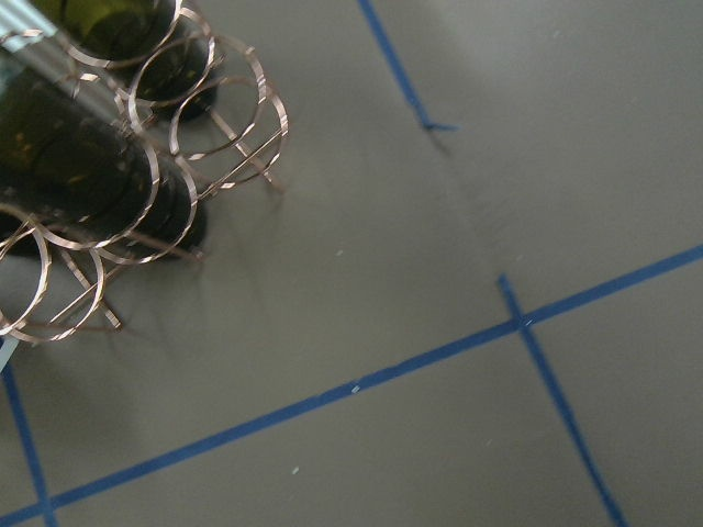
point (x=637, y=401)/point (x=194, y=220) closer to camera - Point (x=637, y=401)
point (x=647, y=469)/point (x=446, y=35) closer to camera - Point (x=647, y=469)
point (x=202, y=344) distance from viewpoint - 41 centimeters
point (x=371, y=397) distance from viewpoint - 39 centimeters
